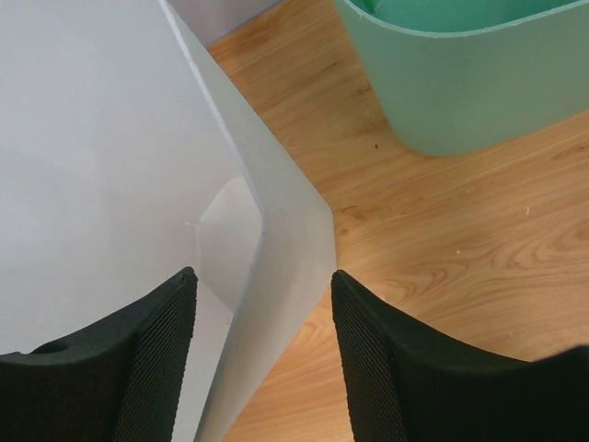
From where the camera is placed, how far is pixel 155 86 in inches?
9.57

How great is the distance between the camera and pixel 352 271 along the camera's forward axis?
1.271 feet

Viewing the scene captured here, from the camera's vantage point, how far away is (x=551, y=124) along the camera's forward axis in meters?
0.343

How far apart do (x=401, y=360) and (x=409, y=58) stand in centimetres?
11.6

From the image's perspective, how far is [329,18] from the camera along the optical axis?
1.342 feet

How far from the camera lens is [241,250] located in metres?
0.415

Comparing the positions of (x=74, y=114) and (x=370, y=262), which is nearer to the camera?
(x=74, y=114)

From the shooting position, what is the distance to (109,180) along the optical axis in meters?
0.300

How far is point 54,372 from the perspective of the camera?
0.048 metres

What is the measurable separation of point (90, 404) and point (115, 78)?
0.710ft

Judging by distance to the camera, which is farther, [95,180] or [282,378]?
[282,378]

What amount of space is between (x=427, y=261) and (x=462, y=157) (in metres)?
0.099

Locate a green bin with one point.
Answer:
[493,74]

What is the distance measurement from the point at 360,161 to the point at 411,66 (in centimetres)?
23.6

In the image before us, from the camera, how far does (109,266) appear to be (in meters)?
0.318

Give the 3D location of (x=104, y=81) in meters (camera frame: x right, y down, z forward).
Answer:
(-0.112, -0.082, 0.226)

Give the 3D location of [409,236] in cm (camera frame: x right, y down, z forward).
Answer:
(10.6, 1.4, 37.4)

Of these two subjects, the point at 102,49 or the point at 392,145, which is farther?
the point at 392,145
